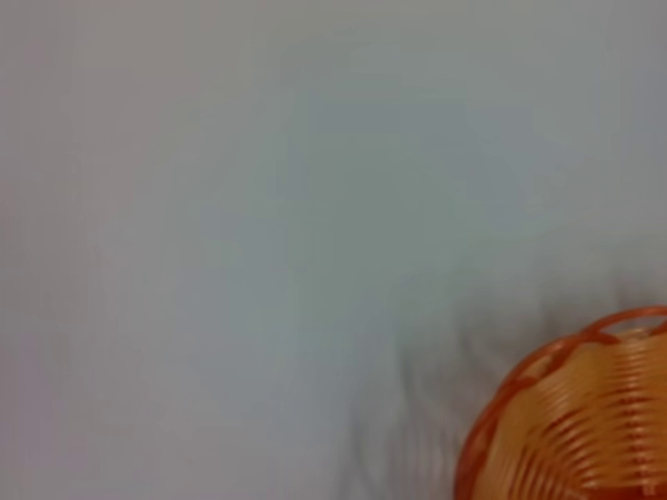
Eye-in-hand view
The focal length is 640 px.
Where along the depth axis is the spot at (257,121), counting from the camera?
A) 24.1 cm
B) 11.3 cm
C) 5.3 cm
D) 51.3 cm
A

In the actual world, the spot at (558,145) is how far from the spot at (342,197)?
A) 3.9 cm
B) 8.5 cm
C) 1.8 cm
B

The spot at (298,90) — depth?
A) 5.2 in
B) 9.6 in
B

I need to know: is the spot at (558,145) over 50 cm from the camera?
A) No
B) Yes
A

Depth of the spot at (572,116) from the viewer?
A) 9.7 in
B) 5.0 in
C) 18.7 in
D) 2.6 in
A

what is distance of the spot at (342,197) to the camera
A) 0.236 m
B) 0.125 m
A

